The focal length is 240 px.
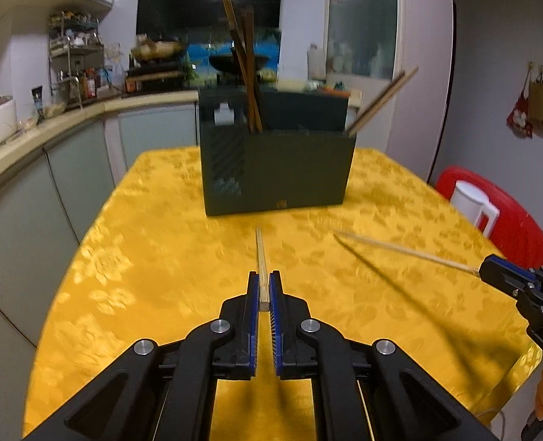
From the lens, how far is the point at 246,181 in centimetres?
30.4

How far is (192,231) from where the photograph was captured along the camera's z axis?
0.294 metres

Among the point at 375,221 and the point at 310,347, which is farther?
the point at 375,221

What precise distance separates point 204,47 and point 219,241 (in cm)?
145.6

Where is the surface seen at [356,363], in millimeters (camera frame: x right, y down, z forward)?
(29, 47, 67)

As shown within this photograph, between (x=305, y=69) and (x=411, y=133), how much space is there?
89.2 cm

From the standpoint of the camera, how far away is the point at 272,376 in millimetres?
156

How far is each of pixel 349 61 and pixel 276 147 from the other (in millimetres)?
1168

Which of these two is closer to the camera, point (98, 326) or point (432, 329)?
point (98, 326)

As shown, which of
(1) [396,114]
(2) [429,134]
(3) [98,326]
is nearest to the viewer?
(3) [98,326]

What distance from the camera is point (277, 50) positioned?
1.264m

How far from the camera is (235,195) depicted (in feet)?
1.023

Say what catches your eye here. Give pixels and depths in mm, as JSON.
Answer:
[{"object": "holder box", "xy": [277, 168], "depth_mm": 304}]

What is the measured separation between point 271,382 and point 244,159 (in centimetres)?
23.9

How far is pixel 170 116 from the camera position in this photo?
0.910m

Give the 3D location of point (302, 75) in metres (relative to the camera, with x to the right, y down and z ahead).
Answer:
(0.216, -0.956, 1.392)

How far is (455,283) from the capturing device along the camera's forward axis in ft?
0.780

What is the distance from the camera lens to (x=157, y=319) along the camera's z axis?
185 millimetres
